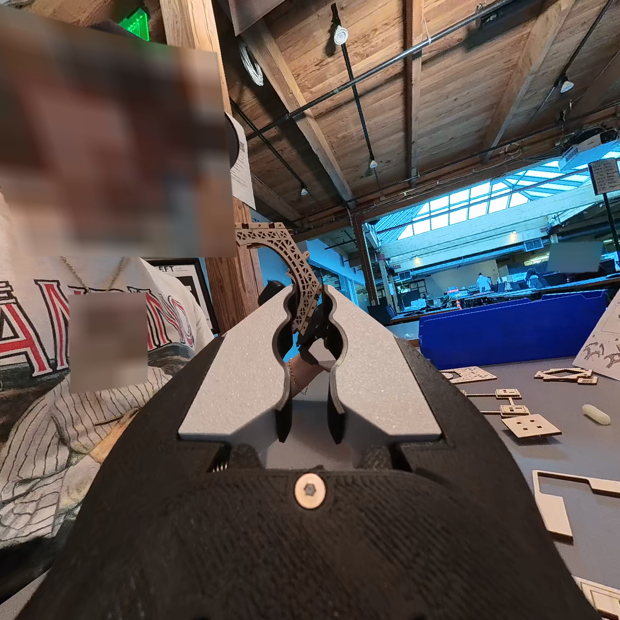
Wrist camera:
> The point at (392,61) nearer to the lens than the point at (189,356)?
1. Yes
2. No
2
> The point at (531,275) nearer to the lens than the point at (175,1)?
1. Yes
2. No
2
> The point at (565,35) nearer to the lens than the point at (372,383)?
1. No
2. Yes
1
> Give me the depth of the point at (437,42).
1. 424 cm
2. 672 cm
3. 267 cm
3
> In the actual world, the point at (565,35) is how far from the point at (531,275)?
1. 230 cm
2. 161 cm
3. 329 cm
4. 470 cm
3
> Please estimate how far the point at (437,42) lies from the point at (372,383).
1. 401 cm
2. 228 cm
1
